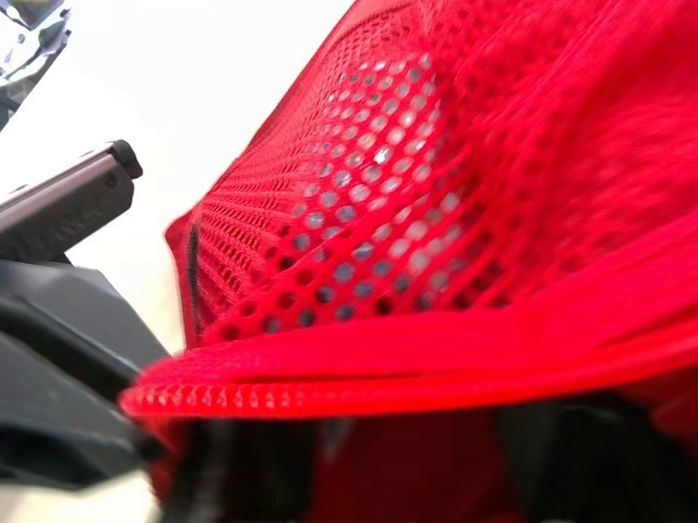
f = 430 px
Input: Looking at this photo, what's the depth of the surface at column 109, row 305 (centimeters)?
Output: approx. 6.5 centimeters
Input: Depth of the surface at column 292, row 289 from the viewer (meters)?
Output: approx. 0.082 meters
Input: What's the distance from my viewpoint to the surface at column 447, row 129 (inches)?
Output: approx. 3.8 inches
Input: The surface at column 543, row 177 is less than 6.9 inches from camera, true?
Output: yep
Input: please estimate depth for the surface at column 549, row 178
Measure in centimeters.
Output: approx. 8.0 centimeters
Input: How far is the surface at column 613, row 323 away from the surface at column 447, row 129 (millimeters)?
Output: approx. 55 millimeters
